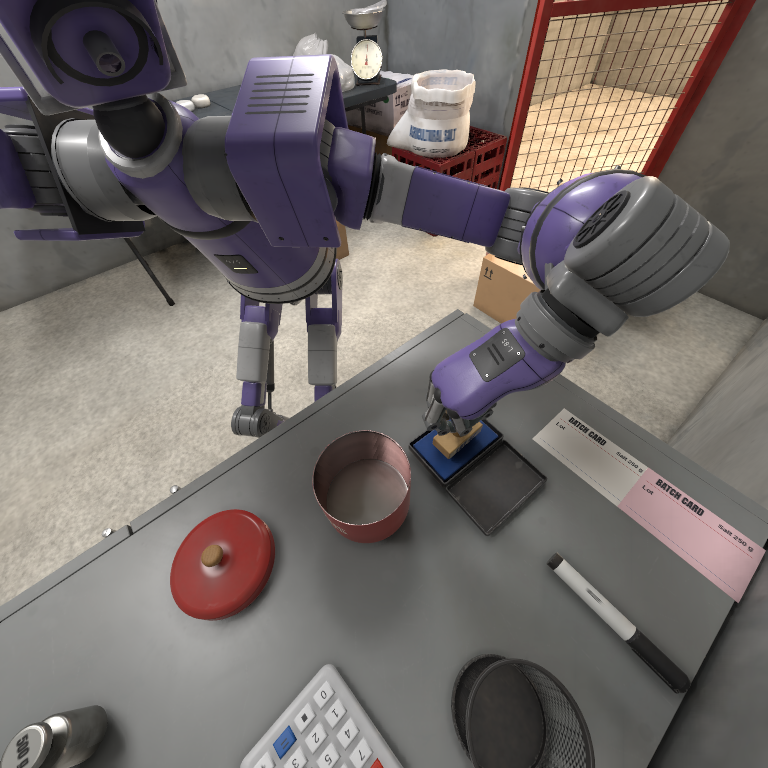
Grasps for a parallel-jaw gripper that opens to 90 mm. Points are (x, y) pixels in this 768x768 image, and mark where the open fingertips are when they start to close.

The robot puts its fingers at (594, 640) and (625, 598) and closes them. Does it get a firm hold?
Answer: Yes

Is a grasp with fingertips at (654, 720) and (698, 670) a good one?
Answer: No

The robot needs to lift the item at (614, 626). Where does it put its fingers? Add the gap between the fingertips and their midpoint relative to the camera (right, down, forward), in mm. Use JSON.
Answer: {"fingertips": [[597, 631], [618, 602]], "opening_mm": 38, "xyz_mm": [225, 234, 337]}

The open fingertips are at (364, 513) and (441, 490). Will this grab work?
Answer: No

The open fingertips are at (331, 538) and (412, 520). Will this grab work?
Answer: Yes

